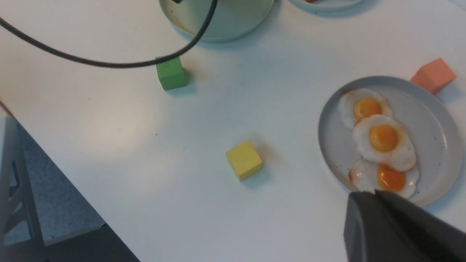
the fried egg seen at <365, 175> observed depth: 17 inches
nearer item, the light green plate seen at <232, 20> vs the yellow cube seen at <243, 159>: The yellow cube
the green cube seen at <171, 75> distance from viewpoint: 18 inches
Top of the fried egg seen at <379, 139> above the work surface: 1 inch
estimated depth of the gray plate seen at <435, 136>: 18 inches
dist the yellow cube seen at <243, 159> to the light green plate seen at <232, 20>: 10 inches
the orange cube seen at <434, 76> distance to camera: 18 inches
